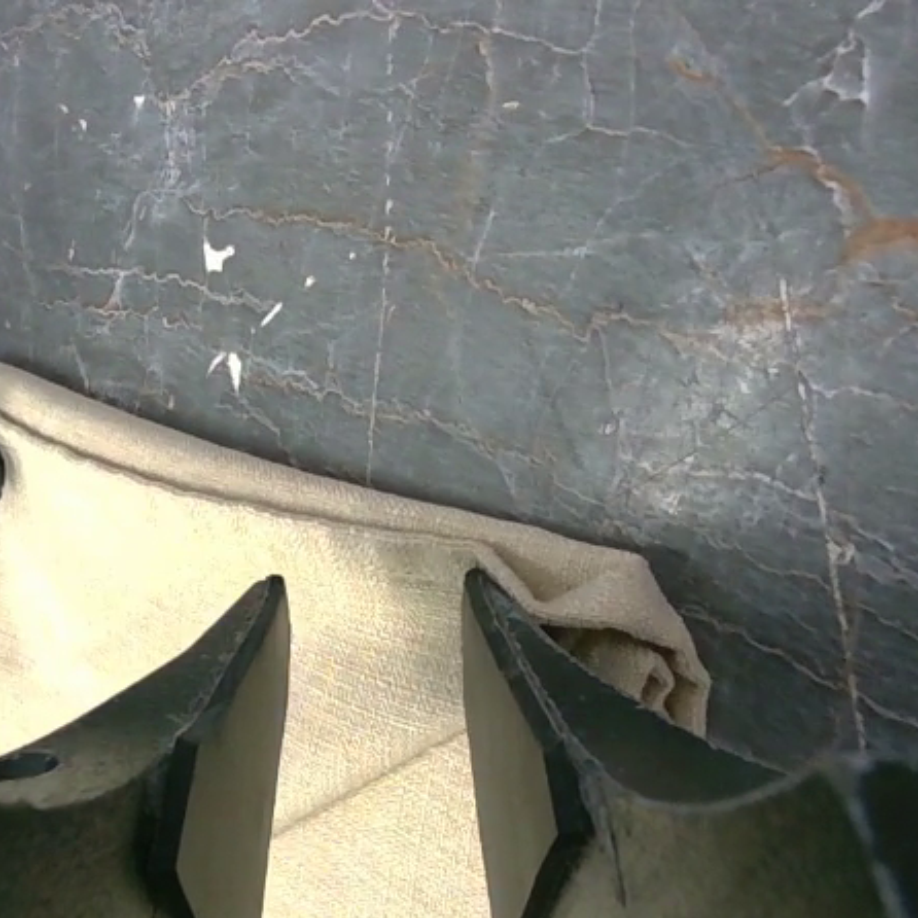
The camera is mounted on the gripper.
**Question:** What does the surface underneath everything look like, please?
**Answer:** Dark grey, stone-like, with pale and rusty veins

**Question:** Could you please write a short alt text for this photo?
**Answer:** A dark two-fingered gripper hovers over a beige cloth on a grey, veined surface.

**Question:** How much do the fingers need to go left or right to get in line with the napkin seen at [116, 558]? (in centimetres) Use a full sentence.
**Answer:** Measured sideways from the fingers, the position of the napkin seen at [116, 558] is 6.8 cm to the left.

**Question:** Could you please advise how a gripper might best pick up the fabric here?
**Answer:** Pinch it gently at a raised fold.

